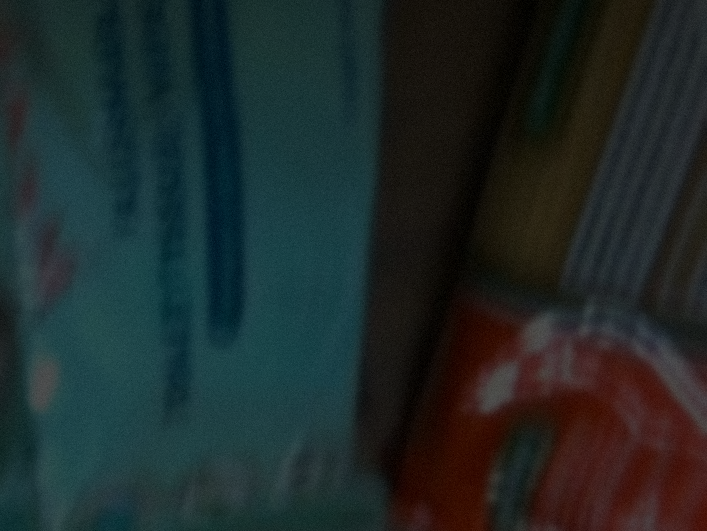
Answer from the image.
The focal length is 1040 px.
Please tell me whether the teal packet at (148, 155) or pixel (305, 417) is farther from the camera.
pixel (305, 417)
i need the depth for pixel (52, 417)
approx. 14.0 cm
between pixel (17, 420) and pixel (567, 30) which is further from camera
pixel (567, 30)
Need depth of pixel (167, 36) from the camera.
approx. 13.2 cm
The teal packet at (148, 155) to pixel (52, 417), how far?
approx. 3.9 cm
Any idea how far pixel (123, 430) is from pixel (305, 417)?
approx. 2.8 cm
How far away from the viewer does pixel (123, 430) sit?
approx. 14.4 cm
